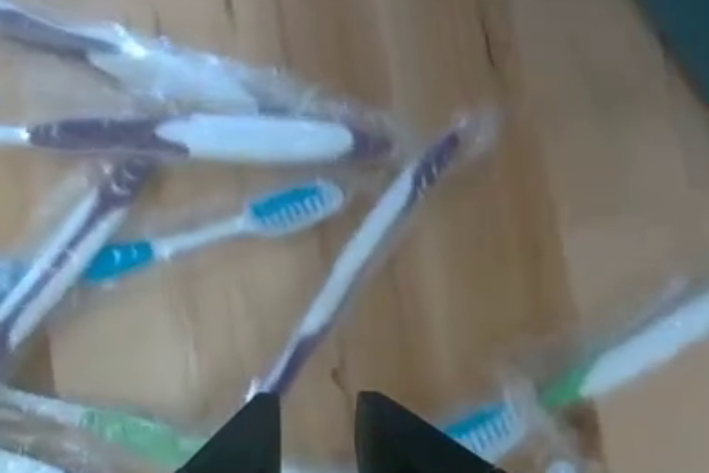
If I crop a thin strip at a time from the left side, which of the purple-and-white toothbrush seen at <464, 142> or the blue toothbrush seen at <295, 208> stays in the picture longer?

The purple-and-white toothbrush.

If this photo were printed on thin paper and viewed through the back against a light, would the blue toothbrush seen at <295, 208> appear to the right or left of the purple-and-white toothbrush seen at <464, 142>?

Right.

